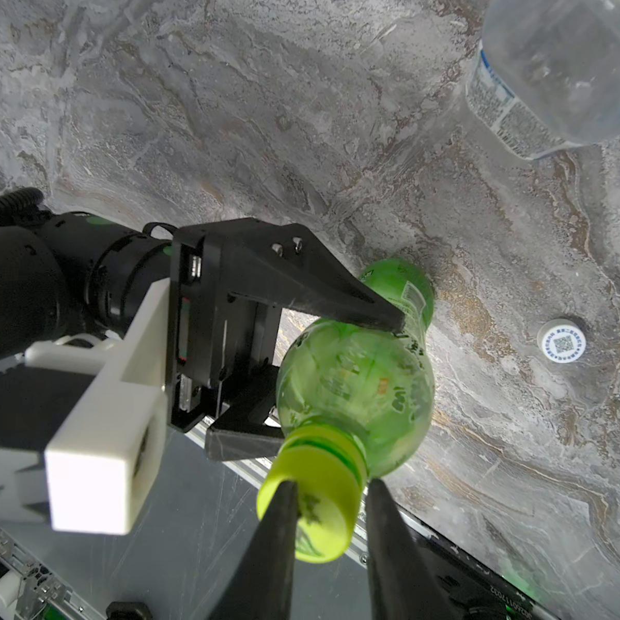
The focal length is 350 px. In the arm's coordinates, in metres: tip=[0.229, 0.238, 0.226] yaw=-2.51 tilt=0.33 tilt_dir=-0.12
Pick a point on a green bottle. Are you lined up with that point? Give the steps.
Green bottle: at (355, 377)
Going straight down, the gripper lands at: (339, 492)
Gap right in the picture ~ -0.004 m
Gap up in the picture ~ 0.014 m
Picture right, in the arm's axes = (cos(yaw), sin(yaw)) = (cos(-2.51), sin(-2.51)) = (-0.807, -0.590)
Picture up, in the arm's axes = (-sin(yaw), cos(yaw)) = (0.590, -0.807)
Move = gap right * picture right + gap up * picture up = -0.004 * (-0.807, -0.590) + 0.014 * (0.590, -0.807) = (0.011, -0.009) m
Target = tip + move = (0.229, 0.238) + (0.011, -0.009) = (0.240, 0.229) m
Length of the move = sqrt(0.011**2 + (-0.009)**2) = 0.014 m
Lined up (within 0.02 m)? 0.014 < 0.02, so yes
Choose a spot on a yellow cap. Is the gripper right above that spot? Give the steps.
Yellow cap: at (320, 459)
Going straight down, the gripper lands at: (339, 492)
Gap right in the picture ~ -0.007 m
Gap up in the picture ~ 0.005 m
Picture right, in the arm's axes = (cos(yaw), sin(yaw)) = (cos(-2.51), sin(-2.51)) = (-0.807, -0.590)
Picture up, in the arm's axes = (-sin(yaw), cos(yaw)) = (0.590, -0.807)
Move = gap right * picture right + gap up * picture up = -0.007 * (-0.807, -0.590) + 0.005 * (0.590, -0.807) = (0.009, 0.000) m
Target = tip + move = (0.229, 0.238) + (0.009, 0.000) = (0.238, 0.238) m
Length of the move = sqrt(0.009**2 + 0.000**2) = 0.009 m
Lined up (within 0.02 m)? 0.009 < 0.02, so yes
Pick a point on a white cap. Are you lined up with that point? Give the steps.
White cap: at (561, 341)
Going straight down, the gripper lands at: (339, 492)
Gap right in the picture ~ 0.125 m
Gap up in the picture ~ -0.016 m (measured in the arm's xy plane; from this camera angle, the point appears above the landing spot)
Picture right, in the arm's axes = (cos(yaw), sin(yaw)) = (cos(-2.51), sin(-2.51)) = (-0.807, -0.590)
Picture up, in the arm's axes = (-sin(yaw), cos(yaw)) = (0.590, -0.807)
Move = gap right * picture right + gap up * picture up = 0.125 * (-0.807, -0.590) + (-0.016) * (0.590, -0.807) = (-0.110, -0.061) m
Target = tip + move = (0.229, 0.238) + (-0.110, -0.061) = (0.119, 0.177) m
Length of the move = sqrt((-0.110)**2 + (-0.061)**2) = 0.126 m
Lined up (within 0.02 m)? 0.126 >= 0.02, so no
